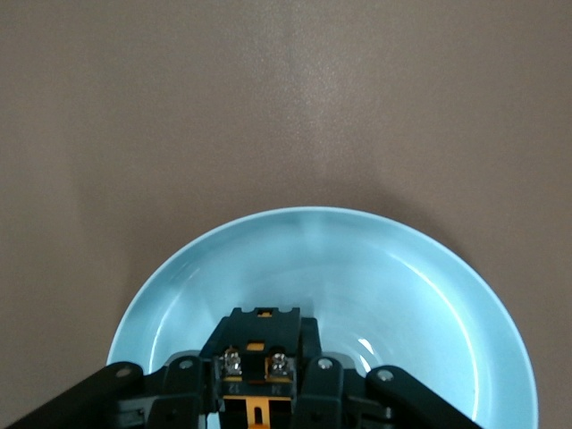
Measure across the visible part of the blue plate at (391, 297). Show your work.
Real size: about 15.3 cm
Opposite edges: (152, 275), (519, 335)
Size in pixels = sqrt((519 - 152)^2 + (335 - 275)^2) = 372 px
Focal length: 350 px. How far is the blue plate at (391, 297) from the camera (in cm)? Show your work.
Depth = focal length * real size / size in pixels = 350 * 15.3 / 372 = 14.4 cm
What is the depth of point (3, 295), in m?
0.17
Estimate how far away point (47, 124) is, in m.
0.16
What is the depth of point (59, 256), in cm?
16.6
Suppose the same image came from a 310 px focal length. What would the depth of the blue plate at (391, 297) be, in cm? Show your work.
Depth = focal length * real size / size in pixels = 310 * 15.3 / 372 = 12.8 cm
